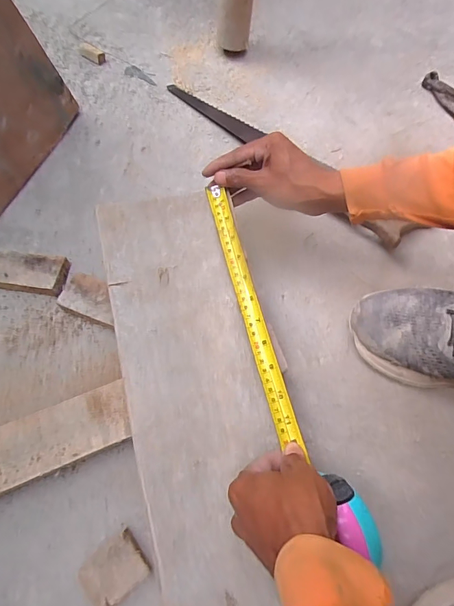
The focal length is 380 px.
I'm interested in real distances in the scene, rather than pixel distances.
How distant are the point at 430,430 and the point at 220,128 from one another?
0.509 metres

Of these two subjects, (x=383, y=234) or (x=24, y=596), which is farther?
(x=383, y=234)

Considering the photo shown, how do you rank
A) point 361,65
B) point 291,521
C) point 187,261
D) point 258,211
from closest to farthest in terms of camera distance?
1. point 291,521
2. point 187,261
3. point 258,211
4. point 361,65

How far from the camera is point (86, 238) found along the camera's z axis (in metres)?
0.523

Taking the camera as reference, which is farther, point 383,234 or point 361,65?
point 361,65

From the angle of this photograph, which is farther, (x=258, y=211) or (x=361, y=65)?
(x=361, y=65)

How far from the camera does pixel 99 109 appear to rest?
61.6cm

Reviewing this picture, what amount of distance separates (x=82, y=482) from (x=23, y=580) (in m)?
0.089

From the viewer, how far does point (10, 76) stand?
49.2 centimetres

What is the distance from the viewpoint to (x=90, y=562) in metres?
0.377

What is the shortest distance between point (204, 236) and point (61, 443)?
0.255 metres

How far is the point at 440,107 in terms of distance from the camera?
61.6cm

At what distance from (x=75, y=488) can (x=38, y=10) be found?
0.805 meters

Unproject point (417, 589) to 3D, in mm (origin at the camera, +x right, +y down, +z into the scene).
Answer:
(185, 276, 383)

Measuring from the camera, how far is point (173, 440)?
0.380 meters

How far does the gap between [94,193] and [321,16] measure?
565 mm

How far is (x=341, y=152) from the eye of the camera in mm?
587

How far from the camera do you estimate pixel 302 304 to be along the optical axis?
49.5 cm

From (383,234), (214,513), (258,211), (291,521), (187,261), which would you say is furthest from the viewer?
(258,211)

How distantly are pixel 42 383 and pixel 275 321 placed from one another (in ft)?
0.911

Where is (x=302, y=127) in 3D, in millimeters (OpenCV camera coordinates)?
(122, -285, 598)

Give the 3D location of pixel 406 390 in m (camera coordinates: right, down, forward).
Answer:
(0.211, 0.102, 0.448)

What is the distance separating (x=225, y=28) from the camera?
61.7 cm
